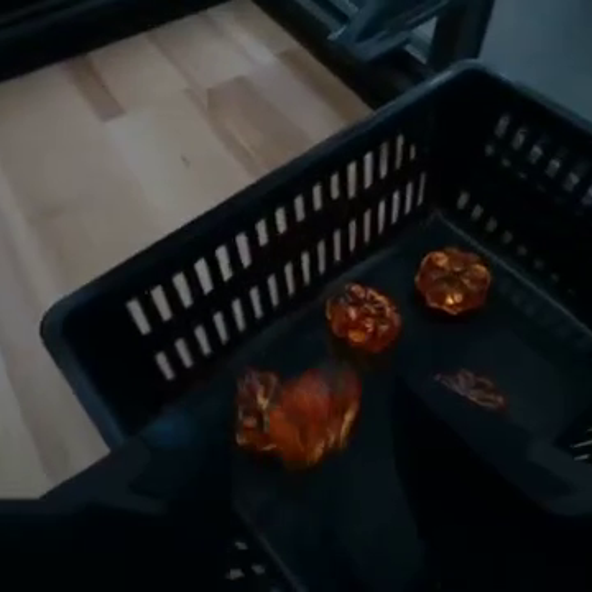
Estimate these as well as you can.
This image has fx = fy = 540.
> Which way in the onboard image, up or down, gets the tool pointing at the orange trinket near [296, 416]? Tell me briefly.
Needs to go down.
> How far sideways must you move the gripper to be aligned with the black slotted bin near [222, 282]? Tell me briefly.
Roughly 0.8 inches to the left.
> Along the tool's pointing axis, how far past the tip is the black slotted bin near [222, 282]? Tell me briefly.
Approximately 1.8 inches.
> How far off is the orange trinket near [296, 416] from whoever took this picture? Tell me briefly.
That's 5.6 inches.
